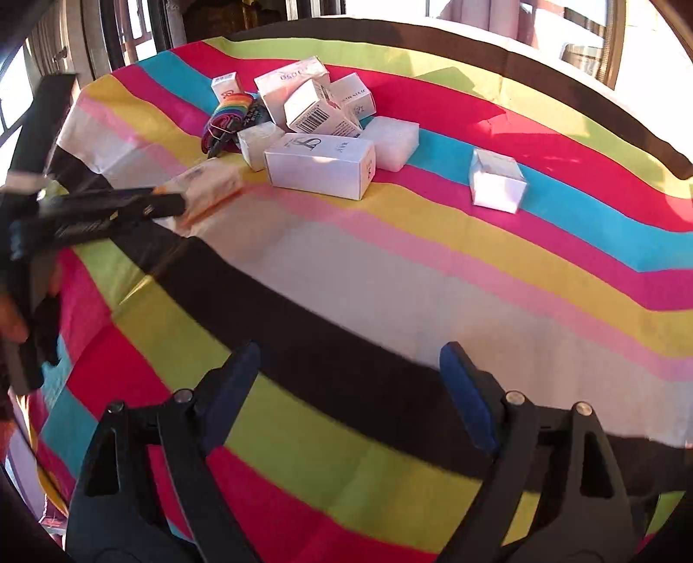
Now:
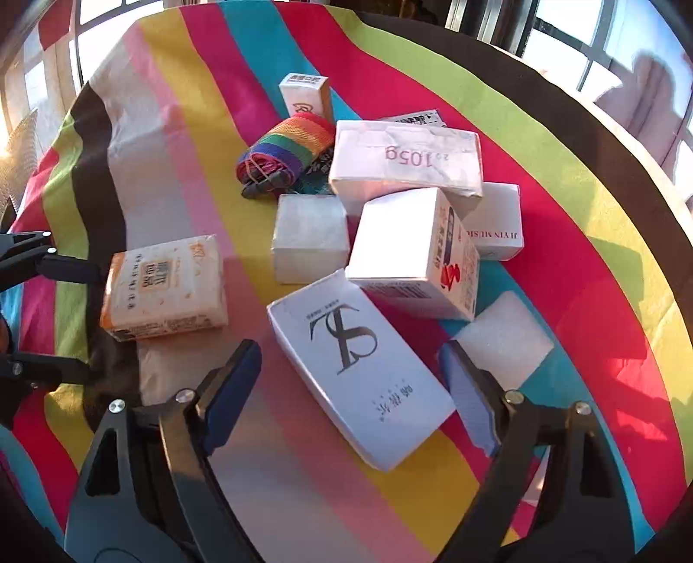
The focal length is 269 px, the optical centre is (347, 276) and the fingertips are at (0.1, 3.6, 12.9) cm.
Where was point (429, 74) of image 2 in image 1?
[289, 51]
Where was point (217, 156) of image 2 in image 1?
[182, 147]
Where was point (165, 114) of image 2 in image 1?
[132, 141]
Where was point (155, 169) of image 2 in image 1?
[143, 170]
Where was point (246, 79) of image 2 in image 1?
[177, 101]
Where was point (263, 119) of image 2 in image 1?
[201, 119]
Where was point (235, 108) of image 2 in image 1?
[179, 120]
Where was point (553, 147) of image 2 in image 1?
[373, 49]
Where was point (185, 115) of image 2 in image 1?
[147, 137]
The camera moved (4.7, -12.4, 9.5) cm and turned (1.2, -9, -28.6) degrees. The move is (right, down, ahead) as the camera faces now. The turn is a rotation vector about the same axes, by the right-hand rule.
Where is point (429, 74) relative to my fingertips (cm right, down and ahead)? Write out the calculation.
Same point in image 1: (289, 51)
Lens distortion: too large to triangulate
Depth by eye ≈ 19.3 cm
Right of the camera ≈ 7.8 cm
Down from the camera ≈ -19.3 cm
Offset = (right, down, depth) - fingertips = (7.8, -19.3, 19.3) - (0.1, 3.6, 12.9) = (7.7, -22.9, 6.4) cm
Between the fingers? no
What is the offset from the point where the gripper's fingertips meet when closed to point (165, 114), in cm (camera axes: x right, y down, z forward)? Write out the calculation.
Same point in image 1: (132, 141)
Lens distortion: large, but it mostly cancels out here
With the camera's turn undone = (132, 141) rotated by (-1.2, 9, 28.6) degrees = (272, 90)
Disparity in x = 272 - 165 = 107 px
Pixels from centre = 272 - 347 = -75 px
Depth = (focal length · move right - pixels from centre · move ahead) / disparity = (269 · 4.7 - (-75) · 9.5) / 107 = (1264.3 - (-712.5)) / 107 = 1976.8 / 107 = 18.5 cm
Right of the camera ≈ -18.3 cm
Down from the camera ≈ -16.3 cm
Offset = (right, down, depth) - fingertips = (-18.3, -16.3, 18.5) - (0.1, 3.6, 12.9) = (-18.4, -19.9, 5.6) cm
Between the fingers? no
